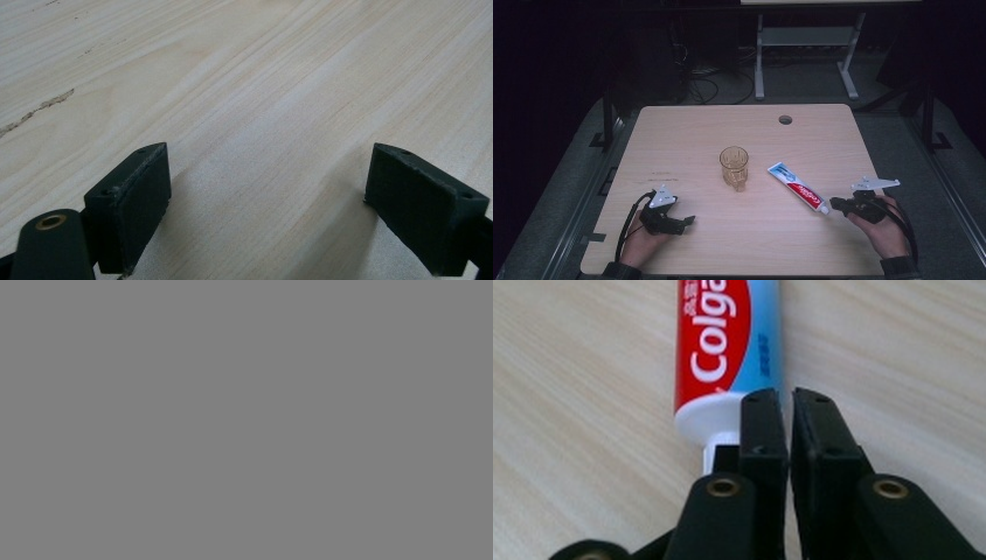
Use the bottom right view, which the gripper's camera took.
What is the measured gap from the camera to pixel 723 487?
0.239ft

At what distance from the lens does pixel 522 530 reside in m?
0.156

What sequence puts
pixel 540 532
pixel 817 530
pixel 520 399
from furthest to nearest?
pixel 520 399 → pixel 540 532 → pixel 817 530

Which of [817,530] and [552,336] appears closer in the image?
[817,530]

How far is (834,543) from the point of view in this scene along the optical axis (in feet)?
0.253

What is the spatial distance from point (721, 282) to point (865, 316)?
6.7cm

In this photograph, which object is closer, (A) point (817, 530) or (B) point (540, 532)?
(A) point (817, 530)

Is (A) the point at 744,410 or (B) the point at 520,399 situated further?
(B) the point at 520,399

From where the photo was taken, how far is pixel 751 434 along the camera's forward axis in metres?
0.082

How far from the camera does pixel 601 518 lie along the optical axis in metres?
0.155

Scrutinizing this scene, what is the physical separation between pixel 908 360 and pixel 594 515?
137 mm

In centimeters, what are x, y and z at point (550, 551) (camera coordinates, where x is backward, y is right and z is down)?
(-15.2, -6.8, 4.7)

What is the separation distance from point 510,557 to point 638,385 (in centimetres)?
8.0

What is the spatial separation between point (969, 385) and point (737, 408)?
0.095m

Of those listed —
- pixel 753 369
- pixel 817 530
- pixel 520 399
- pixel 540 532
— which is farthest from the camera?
pixel 520 399

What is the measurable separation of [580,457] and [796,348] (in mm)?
100

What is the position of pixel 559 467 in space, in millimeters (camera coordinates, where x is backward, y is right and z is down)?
(-165, -72, 18)

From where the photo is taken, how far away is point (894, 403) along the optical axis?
0.518ft

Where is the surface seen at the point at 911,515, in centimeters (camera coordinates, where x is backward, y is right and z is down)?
(-6.4, 2.7, 1.5)

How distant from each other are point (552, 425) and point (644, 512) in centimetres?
5.8

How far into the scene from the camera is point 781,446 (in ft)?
0.254

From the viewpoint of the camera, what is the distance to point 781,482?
0.246ft

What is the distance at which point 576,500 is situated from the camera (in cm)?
15.9
